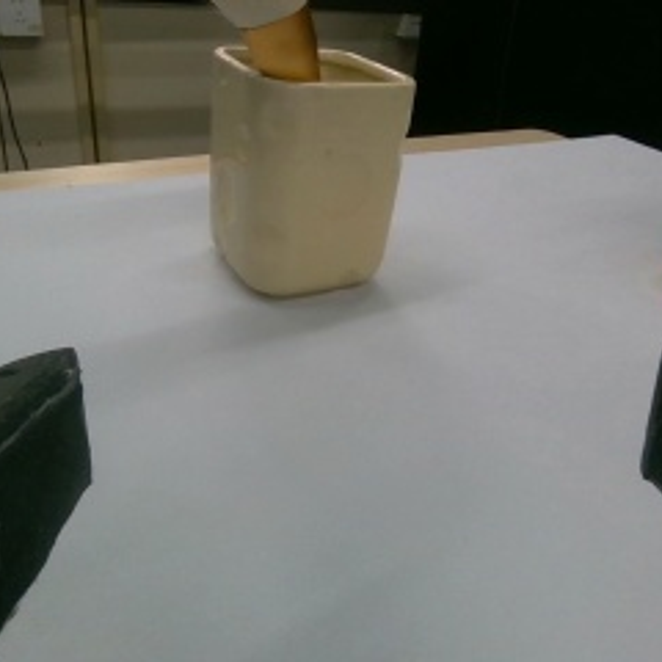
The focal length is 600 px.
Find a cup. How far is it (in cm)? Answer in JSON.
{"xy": [307, 136], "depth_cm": 26.3}
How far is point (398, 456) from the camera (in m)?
0.229
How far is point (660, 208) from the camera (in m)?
0.492
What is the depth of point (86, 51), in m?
1.336
